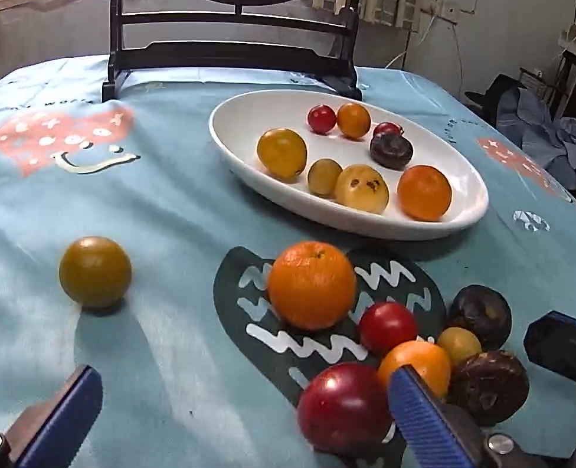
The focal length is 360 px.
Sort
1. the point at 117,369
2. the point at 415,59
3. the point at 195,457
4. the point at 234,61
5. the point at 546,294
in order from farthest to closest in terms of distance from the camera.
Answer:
1. the point at 415,59
2. the point at 234,61
3. the point at 546,294
4. the point at 117,369
5. the point at 195,457

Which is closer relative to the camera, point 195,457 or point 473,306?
point 195,457

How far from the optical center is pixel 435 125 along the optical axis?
485 mm

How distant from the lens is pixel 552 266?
0.889 feet

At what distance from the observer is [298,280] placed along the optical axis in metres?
0.172

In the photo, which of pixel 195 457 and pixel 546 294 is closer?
pixel 195 457

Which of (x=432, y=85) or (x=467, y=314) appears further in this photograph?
(x=432, y=85)

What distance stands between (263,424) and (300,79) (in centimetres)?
56.8

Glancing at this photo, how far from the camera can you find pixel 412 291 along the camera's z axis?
8.66 inches

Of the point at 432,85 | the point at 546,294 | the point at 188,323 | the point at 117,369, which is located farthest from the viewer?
the point at 432,85

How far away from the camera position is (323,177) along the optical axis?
26.3 centimetres

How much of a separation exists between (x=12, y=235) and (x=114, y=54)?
0.327 meters

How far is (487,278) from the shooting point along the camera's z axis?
246mm

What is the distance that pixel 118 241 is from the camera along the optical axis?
20.8cm

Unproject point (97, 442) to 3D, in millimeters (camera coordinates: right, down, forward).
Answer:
(-77, 86, 116)

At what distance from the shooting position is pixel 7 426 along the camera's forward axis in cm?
10.6

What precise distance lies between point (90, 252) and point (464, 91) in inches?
59.60

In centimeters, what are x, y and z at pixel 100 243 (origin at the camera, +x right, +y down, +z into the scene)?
(-9.2, 0.3, 16.3)

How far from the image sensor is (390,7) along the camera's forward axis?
2.970 ft

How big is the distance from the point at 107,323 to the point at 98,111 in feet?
0.948

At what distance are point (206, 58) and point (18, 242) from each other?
393 millimetres

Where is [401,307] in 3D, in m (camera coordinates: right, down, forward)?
(0.059, 0.037, 0.179)

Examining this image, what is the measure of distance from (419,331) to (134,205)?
20.4cm
